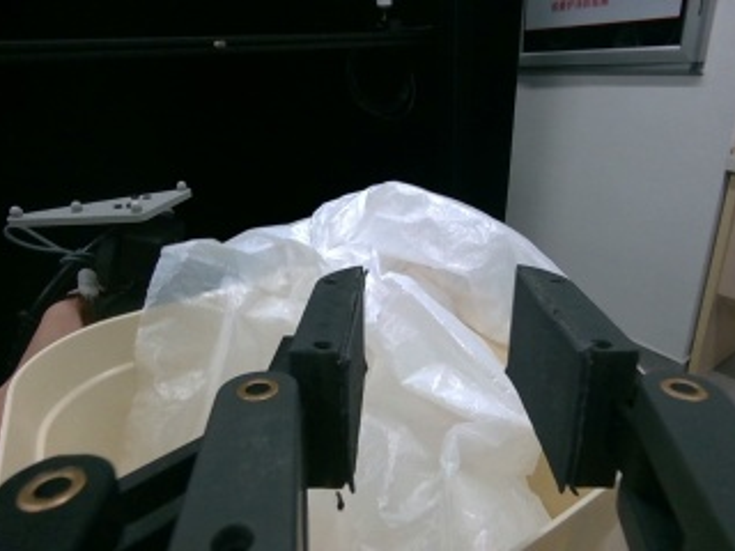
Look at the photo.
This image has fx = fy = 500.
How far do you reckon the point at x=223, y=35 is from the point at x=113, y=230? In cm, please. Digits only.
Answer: 110.9
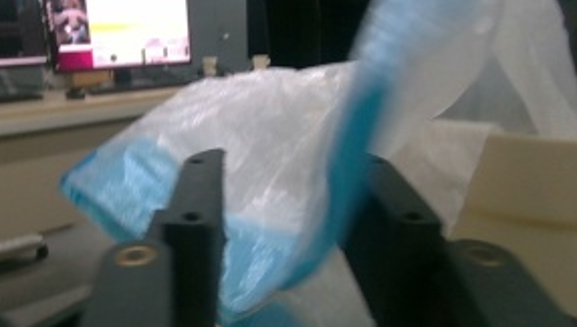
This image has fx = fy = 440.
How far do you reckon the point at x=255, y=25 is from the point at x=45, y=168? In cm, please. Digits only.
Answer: 135.4
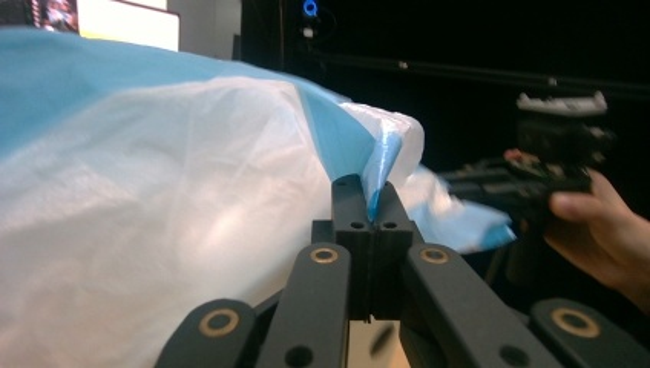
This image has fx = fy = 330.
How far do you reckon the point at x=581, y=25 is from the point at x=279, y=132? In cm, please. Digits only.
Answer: 113.8
